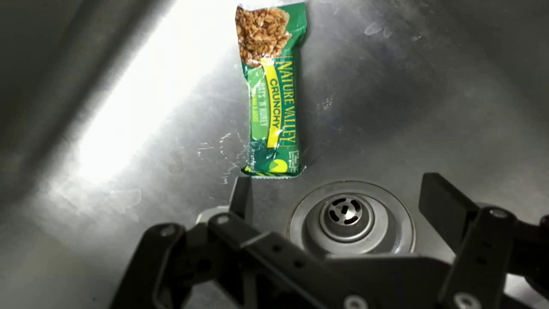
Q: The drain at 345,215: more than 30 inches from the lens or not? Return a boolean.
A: False
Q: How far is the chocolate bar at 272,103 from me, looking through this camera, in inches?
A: 9.4
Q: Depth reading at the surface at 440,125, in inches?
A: 9.9
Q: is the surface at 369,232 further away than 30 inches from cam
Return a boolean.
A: False
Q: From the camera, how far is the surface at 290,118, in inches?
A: 9.5
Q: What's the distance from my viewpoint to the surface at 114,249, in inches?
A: 12.1
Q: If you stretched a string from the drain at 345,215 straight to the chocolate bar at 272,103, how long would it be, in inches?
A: 5.7
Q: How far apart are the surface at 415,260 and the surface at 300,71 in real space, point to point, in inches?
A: 7.2
